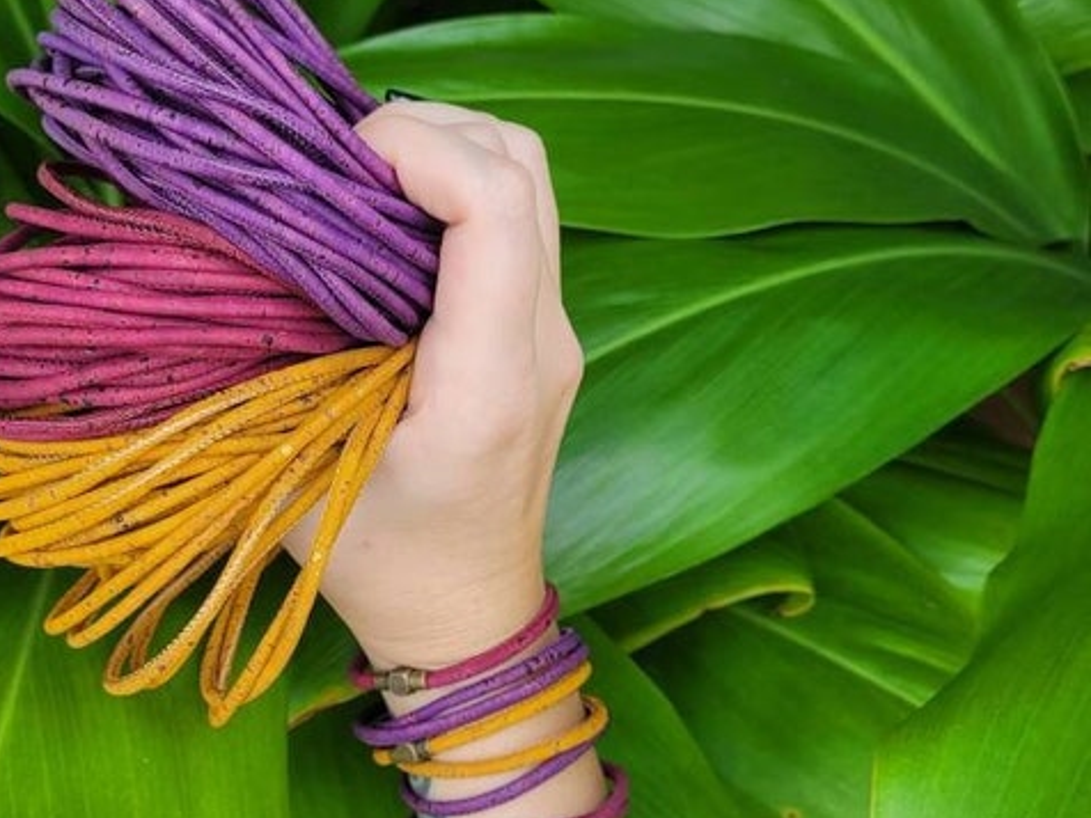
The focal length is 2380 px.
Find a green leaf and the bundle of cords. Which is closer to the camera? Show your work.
Green leaf: pixel (697, 127), depth: about 74.3 cm
Bundle of cords: pixel (184, 292), depth: about 54.8 cm
Comparison: 54.8 < 74.3
Answer: bundle of cords
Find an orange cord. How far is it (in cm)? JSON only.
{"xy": [198, 512], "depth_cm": 54.2}
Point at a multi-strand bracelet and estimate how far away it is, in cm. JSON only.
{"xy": [480, 718], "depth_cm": 60.0}
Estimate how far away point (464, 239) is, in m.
0.531
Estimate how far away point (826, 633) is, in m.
0.756
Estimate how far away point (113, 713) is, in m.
0.625
